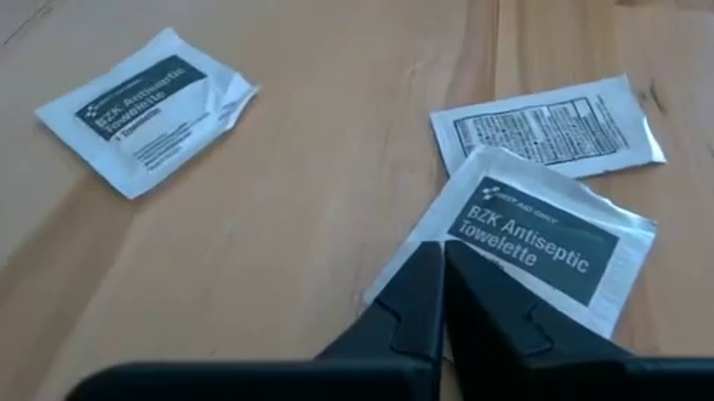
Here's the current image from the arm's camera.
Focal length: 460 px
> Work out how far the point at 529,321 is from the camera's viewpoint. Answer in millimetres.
Looks like 66 millimetres.
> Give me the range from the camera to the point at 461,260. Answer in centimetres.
9.2 centimetres, roughly.
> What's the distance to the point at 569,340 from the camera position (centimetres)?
I'd estimate 6.0 centimetres.
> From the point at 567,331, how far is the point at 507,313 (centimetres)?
They're about 0.9 centimetres apart.
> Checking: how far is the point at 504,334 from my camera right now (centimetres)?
6.3 centimetres, roughly.
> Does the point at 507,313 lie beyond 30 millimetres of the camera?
Yes.
